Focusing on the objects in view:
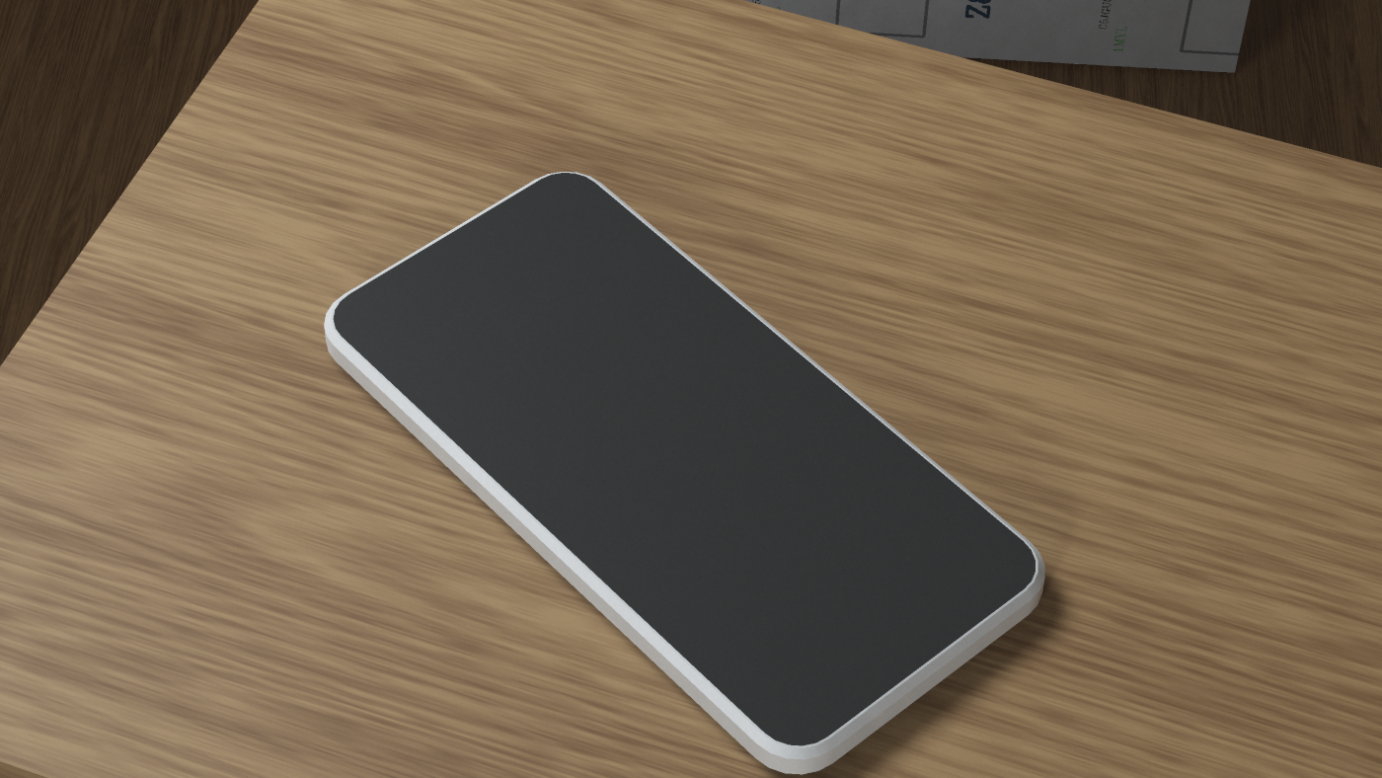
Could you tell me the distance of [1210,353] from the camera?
0.617 metres

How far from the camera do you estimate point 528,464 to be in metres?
0.583

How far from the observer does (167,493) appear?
23.14 inches

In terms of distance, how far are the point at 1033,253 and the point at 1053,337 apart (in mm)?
25

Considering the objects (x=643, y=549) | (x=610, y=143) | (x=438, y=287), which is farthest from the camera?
(x=610, y=143)

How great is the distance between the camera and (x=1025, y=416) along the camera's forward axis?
605mm

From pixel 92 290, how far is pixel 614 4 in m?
0.144

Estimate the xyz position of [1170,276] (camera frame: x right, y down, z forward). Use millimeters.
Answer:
(104, -24, 631)

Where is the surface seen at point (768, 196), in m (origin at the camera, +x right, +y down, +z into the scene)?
(0.017, -0.042, 0.645)

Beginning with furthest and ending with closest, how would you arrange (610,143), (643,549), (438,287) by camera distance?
(610,143), (438,287), (643,549)

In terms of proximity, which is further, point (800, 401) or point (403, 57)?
point (403, 57)

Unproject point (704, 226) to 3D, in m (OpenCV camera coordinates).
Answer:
(0.003, -0.036, 0.639)

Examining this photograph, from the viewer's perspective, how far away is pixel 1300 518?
0.588 m

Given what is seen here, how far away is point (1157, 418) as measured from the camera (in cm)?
60.5

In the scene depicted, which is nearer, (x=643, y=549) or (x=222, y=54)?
(x=643, y=549)

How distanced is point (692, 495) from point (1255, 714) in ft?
0.384

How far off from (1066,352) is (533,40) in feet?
0.490

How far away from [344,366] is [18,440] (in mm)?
68

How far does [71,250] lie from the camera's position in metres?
2.666

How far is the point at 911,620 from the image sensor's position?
56.0cm

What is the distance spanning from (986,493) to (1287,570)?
0.062 meters

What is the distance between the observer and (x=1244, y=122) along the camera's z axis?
280.0cm
